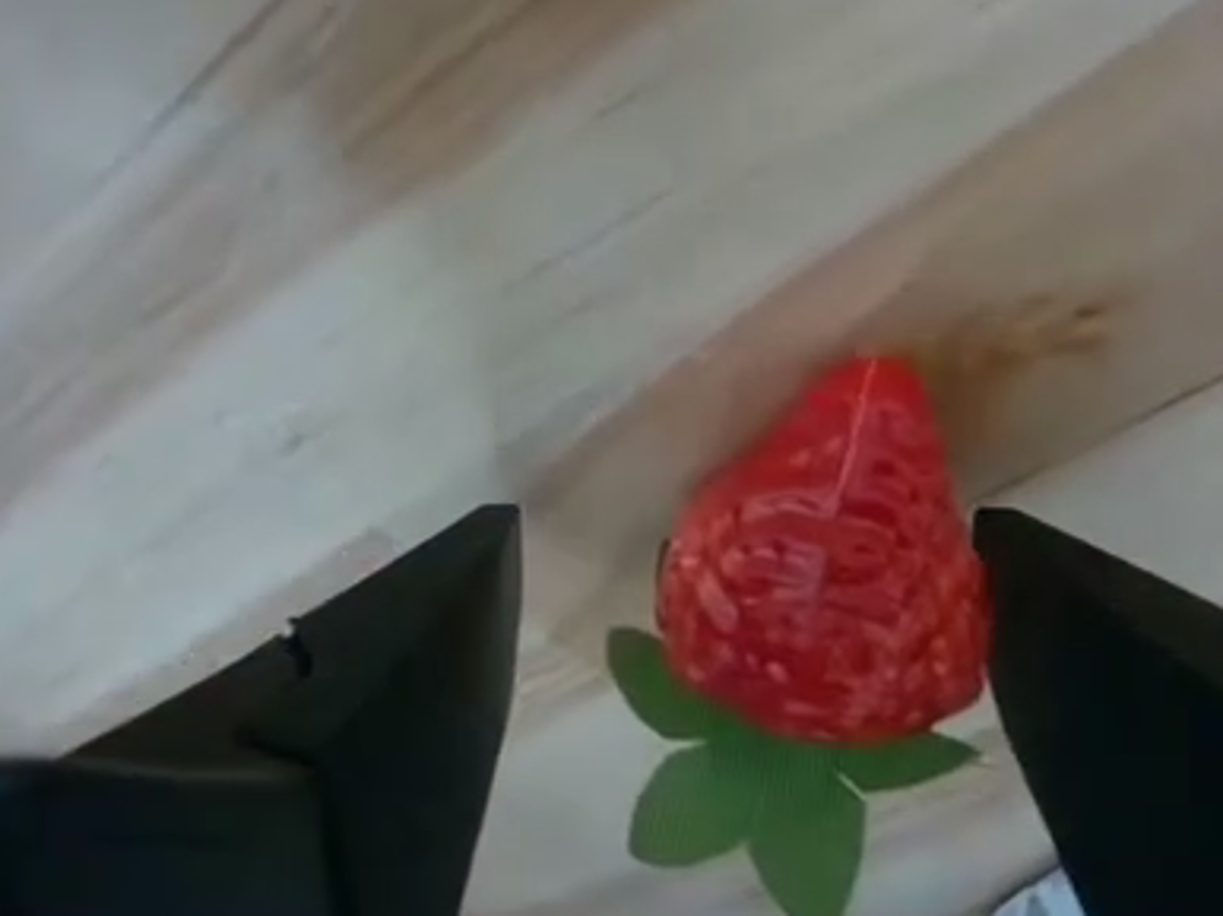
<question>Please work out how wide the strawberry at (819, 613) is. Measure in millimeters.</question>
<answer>Roughly 27 mm.</answer>
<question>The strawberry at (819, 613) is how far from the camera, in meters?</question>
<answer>Roughly 0.081 m.</answer>
